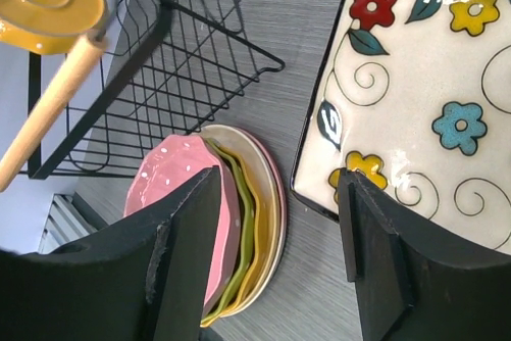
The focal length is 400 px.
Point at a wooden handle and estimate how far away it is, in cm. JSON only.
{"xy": [87, 51], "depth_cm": 28.0}
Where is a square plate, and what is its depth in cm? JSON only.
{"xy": [463, 87], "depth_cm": 27.1}
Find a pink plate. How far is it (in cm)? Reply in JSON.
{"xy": [180, 156], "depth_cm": 42.6}
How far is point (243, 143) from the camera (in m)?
0.425
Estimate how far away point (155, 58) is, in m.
0.622
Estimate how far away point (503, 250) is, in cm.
23.9
